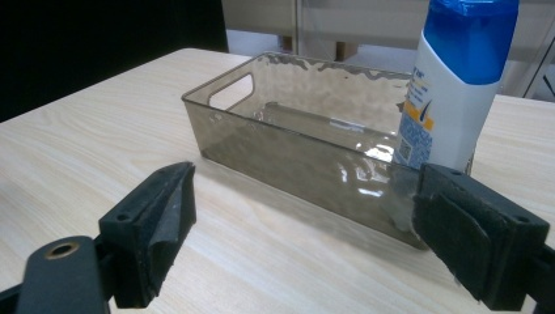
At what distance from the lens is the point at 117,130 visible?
0.40 meters

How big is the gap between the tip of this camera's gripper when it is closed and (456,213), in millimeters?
54

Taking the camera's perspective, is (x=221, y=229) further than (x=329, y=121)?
No

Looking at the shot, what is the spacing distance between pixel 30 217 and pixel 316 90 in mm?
344

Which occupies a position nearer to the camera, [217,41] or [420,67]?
[420,67]

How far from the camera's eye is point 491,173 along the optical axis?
281mm

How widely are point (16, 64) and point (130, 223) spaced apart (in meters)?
1.05

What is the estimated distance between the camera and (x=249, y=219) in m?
0.26

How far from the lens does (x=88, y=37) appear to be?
966 mm

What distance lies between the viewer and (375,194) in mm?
213

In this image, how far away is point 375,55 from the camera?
1970 mm

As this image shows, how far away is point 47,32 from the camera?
84.8 centimetres

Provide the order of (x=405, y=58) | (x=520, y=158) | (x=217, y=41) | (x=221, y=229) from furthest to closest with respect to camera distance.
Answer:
1. (x=405, y=58)
2. (x=217, y=41)
3. (x=520, y=158)
4. (x=221, y=229)

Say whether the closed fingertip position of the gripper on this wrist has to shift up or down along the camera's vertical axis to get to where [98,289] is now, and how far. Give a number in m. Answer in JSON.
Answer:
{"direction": "down", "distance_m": 0.017}

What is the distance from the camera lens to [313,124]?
0.37 metres

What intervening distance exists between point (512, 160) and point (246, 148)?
0.28m

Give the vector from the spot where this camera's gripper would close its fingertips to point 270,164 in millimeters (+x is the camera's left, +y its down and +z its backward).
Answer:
(15, 0, -154)

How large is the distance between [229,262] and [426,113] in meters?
0.18

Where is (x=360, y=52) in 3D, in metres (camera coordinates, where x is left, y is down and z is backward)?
(-0.598, -0.743, -2.029)

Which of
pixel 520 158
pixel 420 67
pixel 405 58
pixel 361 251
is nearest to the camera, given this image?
pixel 420 67

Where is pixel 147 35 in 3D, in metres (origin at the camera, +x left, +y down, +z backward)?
(0.551, -0.514, -1.202)

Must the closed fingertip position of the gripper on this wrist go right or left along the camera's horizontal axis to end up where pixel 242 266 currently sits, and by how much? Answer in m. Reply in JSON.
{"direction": "left", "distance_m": 0.036}

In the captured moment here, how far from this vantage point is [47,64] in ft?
2.83

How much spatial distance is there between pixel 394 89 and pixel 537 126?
0.596 feet

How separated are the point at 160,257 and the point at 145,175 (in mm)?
269

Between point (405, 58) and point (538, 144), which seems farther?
point (405, 58)

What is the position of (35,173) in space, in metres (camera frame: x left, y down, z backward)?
(0.288, 0.020, -0.338)
